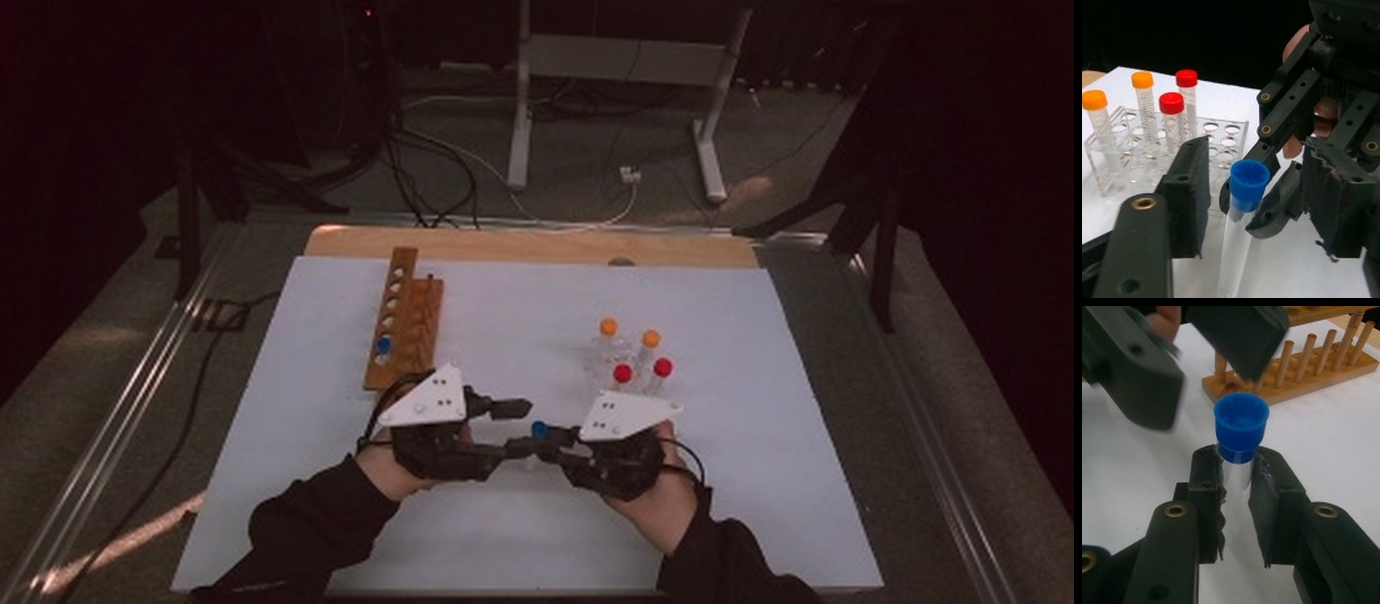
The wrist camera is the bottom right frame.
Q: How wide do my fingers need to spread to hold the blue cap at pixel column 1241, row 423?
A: 0.5 inches.
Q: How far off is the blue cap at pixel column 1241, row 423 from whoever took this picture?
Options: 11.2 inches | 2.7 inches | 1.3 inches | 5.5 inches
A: 2.7 inches
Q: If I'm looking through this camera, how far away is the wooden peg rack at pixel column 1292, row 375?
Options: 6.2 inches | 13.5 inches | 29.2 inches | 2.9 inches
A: 13.5 inches
